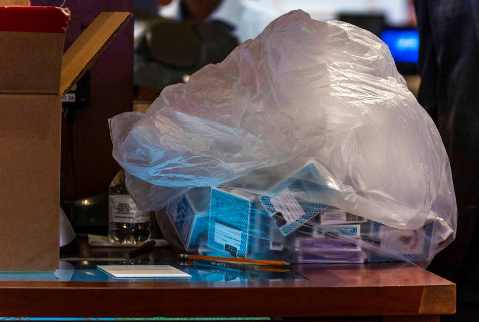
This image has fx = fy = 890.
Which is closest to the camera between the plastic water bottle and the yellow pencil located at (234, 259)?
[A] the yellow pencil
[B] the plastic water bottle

A

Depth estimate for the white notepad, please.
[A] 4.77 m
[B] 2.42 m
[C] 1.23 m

C

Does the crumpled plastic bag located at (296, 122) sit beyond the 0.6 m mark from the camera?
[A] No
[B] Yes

B

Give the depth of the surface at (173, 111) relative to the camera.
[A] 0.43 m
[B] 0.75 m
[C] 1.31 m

C

